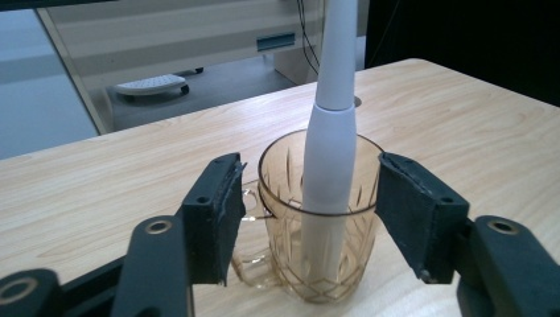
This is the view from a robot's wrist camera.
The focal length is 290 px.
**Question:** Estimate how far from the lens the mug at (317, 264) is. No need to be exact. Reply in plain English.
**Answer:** From the lens, the mug at (317, 264) is about 0.17 m away.

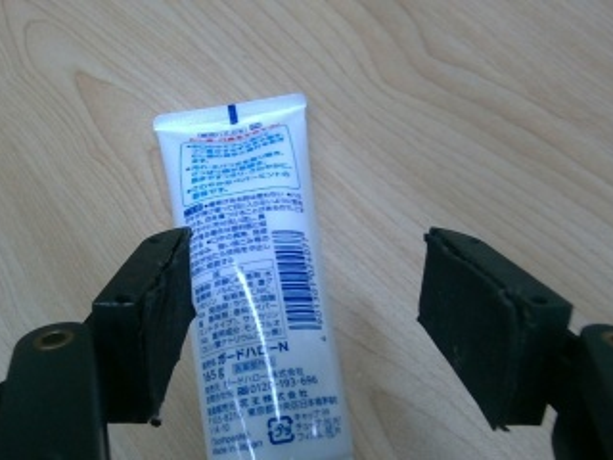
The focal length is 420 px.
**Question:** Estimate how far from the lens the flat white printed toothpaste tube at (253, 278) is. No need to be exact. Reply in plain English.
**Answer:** From the lens, the flat white printed toothpaste tube at (253, 278) is about 0.12 m away.

